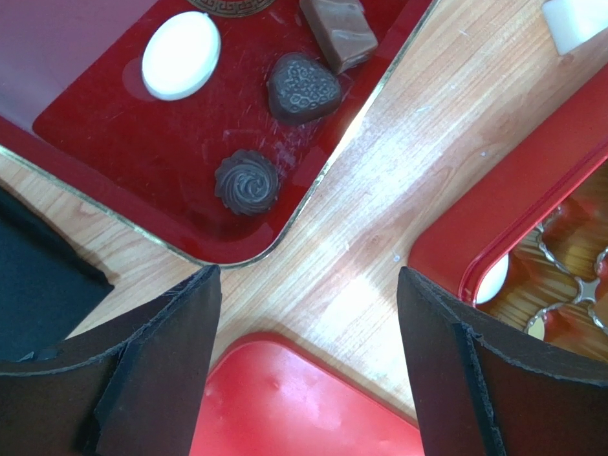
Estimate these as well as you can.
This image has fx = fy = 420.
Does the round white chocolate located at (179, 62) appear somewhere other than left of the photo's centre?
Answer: no
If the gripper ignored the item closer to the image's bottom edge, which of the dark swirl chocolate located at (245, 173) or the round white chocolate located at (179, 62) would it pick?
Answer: the round white chocolate
